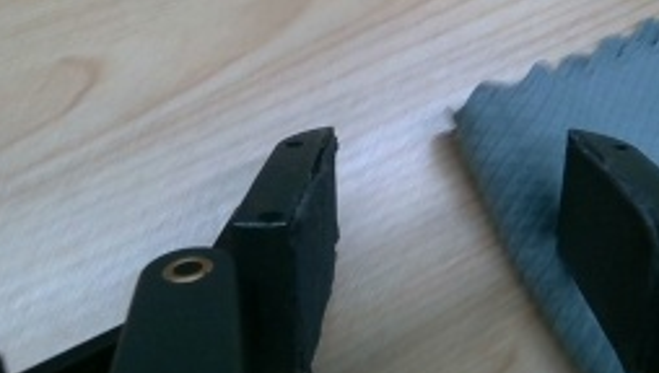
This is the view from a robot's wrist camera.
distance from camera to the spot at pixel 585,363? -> 10.0 cm
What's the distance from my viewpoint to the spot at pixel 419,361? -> 10.4 cm
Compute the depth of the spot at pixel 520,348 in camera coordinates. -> 10.6 cm
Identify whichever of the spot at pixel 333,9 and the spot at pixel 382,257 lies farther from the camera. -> the spot at pixel 333,9
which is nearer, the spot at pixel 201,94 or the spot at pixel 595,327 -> the spot at pixel 595,327
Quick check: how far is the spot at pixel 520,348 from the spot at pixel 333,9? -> 8.7 cm
